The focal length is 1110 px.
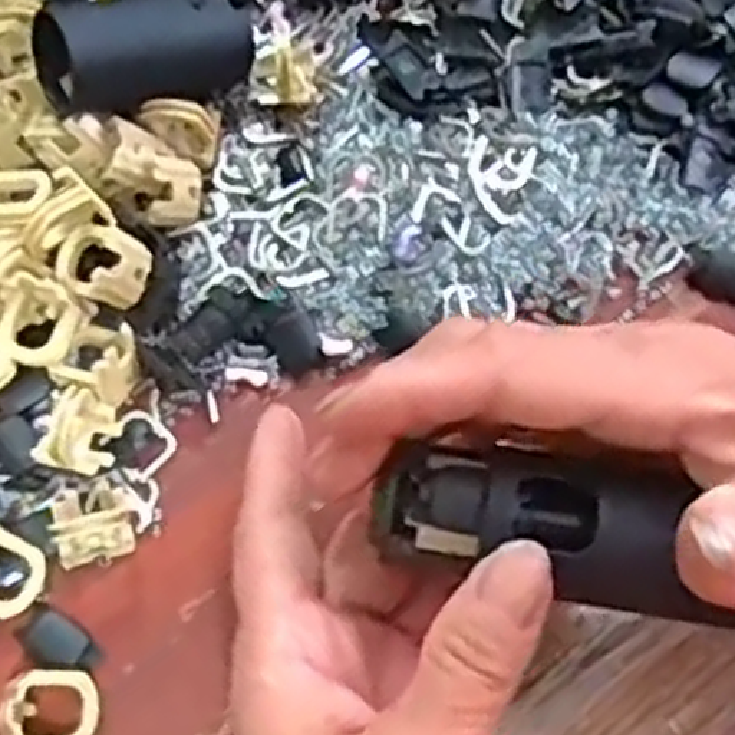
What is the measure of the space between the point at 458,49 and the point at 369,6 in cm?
3.4

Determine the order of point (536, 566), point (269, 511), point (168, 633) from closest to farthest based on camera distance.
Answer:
1. point (536, 566)
2. point (269, 511)
3. point (168, 633)

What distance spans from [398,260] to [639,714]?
5.76 inches

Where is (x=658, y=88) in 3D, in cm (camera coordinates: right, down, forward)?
(9.3, -8.9, 35.3)

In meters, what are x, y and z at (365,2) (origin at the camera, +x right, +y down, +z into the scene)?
(-0.001, -0.122, 0.369)

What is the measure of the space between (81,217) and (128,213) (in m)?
0.016

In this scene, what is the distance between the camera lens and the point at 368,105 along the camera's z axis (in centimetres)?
35.8

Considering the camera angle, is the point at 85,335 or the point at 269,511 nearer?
the point at 269,511

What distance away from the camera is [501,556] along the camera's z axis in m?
0.225

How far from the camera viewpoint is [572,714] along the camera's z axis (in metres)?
0.298

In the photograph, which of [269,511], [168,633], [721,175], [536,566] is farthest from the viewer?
[721,175]

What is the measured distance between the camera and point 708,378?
21.8cm

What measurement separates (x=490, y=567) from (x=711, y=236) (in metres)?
0.172

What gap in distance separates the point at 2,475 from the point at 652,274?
207mm

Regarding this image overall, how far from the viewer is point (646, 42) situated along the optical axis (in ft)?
1.168

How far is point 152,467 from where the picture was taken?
12.94 inches

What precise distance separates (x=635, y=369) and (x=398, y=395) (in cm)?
4.7

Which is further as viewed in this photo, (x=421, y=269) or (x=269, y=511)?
(x=421, y=269)

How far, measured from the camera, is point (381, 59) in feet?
1.180

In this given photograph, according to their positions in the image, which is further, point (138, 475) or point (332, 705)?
point (138, 475)

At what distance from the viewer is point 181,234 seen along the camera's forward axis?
0.346 m

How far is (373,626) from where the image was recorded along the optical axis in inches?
10.06

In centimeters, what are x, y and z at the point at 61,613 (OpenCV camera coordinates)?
(-8.7, 6.9, 31.6)
